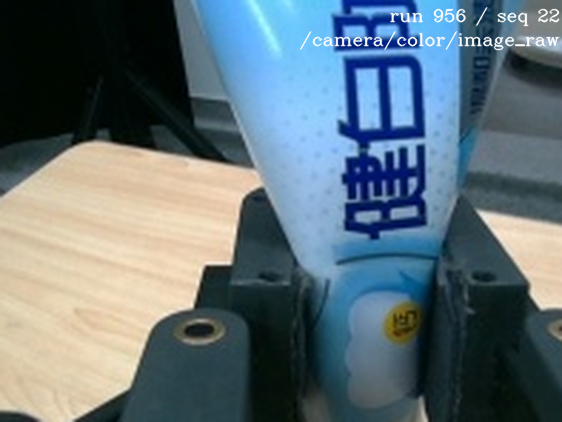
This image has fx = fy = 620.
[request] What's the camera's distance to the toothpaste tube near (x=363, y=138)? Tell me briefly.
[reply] It's about 7.5 cm away.
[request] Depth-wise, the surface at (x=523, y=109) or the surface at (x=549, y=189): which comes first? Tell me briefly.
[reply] The nearer one is the surface at (x=549, y=189).
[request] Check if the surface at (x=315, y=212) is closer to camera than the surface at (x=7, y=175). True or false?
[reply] true
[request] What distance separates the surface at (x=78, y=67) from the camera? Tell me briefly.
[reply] 153.0 cm or so.
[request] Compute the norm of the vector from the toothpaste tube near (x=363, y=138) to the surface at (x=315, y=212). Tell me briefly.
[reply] I'd say 1.1 cm.
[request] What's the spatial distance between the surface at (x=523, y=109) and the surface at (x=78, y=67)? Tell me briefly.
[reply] Straight line: 121.2 cm.
